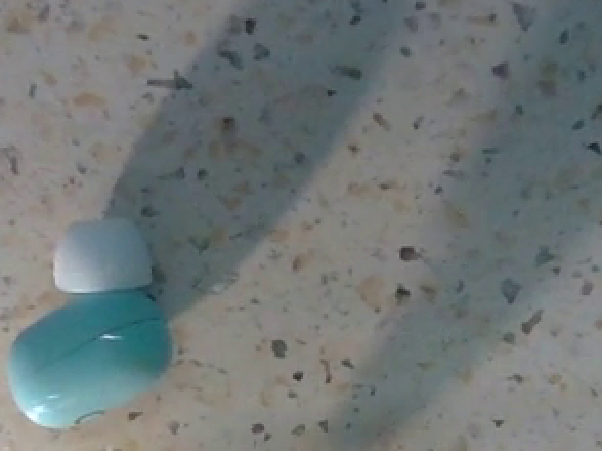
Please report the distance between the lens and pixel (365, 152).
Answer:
106 mm.
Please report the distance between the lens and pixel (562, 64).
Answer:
106 mm.
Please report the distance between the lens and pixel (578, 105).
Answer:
107 mm.
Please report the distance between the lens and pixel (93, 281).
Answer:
95 mm.
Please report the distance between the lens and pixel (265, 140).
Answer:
104 mm.
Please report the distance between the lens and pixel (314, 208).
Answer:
106 mm.
